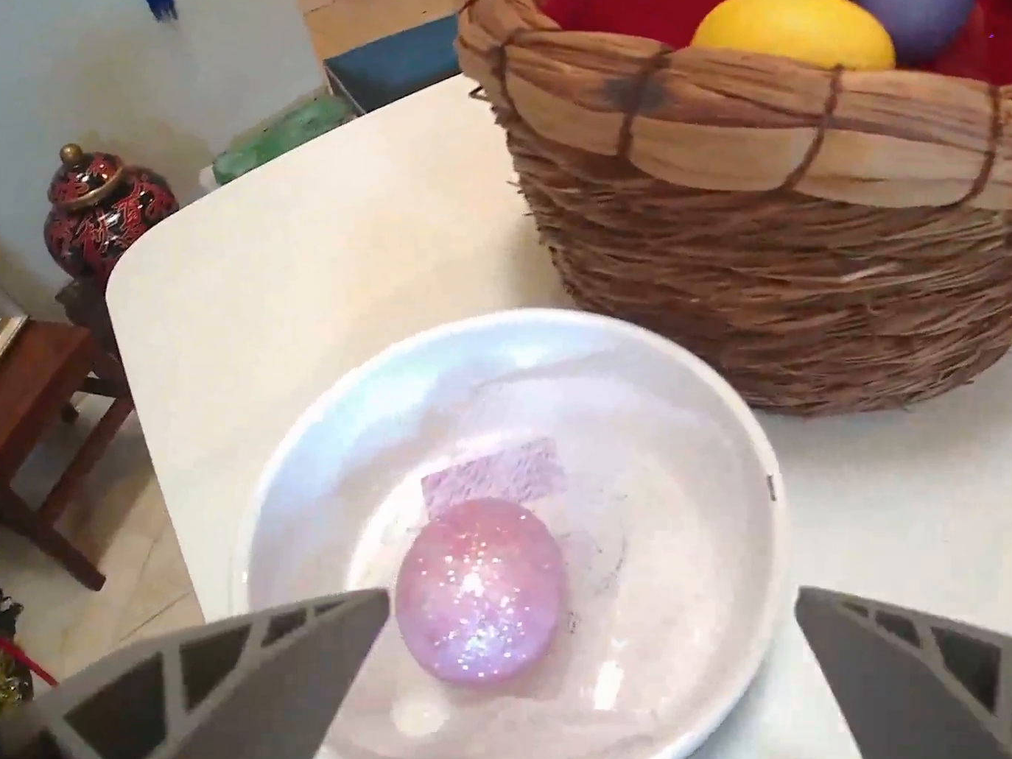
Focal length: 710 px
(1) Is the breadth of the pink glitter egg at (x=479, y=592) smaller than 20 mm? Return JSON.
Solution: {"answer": false}
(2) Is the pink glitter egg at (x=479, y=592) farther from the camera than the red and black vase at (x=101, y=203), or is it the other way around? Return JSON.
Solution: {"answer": "red and black vase"}
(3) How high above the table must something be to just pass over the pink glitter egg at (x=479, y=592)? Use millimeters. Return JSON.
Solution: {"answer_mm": 55}
